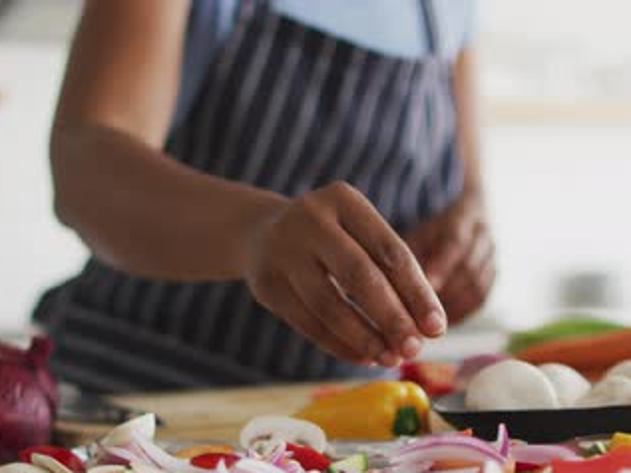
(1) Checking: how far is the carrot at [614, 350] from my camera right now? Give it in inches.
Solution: 59.7
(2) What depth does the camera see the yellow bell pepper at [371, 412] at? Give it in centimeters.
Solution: 130.7
